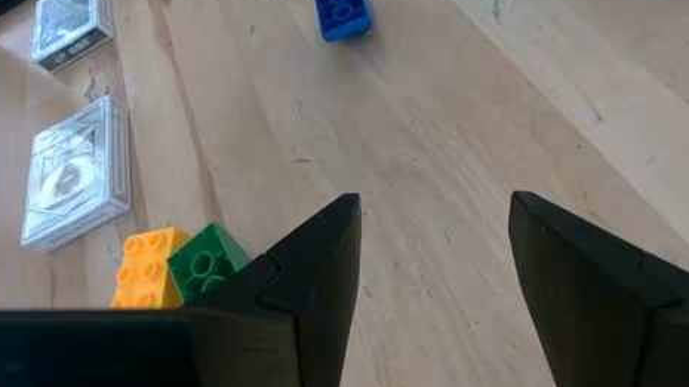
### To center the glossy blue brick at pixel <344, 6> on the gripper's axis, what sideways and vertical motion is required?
1.5 inches left; 0.9 inches up.

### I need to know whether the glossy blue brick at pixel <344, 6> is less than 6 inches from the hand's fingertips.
No.

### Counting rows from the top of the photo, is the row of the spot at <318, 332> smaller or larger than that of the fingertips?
Larger.

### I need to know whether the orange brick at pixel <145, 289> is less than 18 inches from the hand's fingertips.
Yes.

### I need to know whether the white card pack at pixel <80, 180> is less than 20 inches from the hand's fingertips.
Yes.

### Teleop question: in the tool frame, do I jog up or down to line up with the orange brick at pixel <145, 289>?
Down.

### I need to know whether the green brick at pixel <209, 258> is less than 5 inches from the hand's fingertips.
No.

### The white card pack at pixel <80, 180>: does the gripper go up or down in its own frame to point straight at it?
Down.

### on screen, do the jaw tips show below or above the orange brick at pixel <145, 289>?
Above.

